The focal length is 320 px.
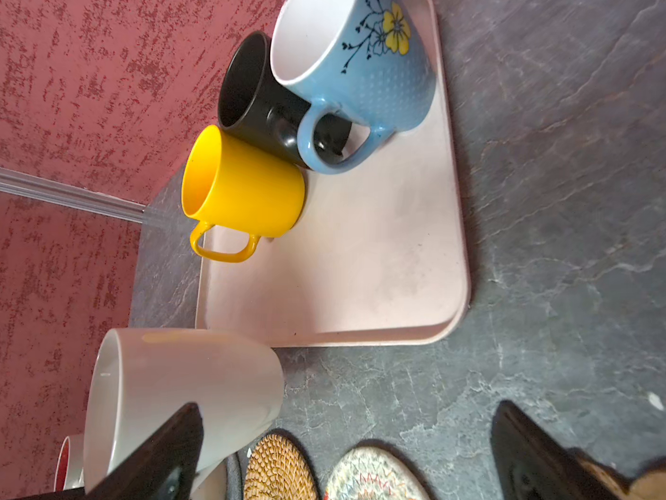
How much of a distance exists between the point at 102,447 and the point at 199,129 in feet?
1.823

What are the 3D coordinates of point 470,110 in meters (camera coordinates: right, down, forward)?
(0.096, -0.091, 0.218)

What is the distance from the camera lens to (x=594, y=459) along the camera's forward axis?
145 mm

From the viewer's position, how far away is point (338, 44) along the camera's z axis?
0.541 ft

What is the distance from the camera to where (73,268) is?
743 mm

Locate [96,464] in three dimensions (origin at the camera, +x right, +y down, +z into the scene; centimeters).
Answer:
(-13.8, 11.7, 19.4)

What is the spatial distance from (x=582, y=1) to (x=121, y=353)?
0.318 metres

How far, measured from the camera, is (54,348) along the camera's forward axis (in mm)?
683

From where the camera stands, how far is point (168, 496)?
8.6 cm

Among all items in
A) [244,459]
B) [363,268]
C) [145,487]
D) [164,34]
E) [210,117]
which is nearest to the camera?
[145,487]

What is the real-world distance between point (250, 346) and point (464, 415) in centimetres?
14.5

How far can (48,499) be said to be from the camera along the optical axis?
0.181 m

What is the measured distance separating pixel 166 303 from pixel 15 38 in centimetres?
41.0

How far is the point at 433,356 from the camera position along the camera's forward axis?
0.683 feet

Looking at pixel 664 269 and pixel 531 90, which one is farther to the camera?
pixel 531 90

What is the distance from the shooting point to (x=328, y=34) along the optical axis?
8.86 inches

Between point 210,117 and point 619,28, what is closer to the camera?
point 619,28

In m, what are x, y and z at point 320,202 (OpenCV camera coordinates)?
(-0.012, -0.044, 0.315)

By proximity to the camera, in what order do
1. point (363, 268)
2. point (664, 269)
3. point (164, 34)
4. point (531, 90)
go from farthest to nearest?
point (164, 34), point (363, 268), point (531, 90), point (664, 269)

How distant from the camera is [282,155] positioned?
299 millimetres

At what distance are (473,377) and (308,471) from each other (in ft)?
0.525

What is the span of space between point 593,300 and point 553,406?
0.053m

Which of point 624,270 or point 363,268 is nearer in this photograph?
point 624,270
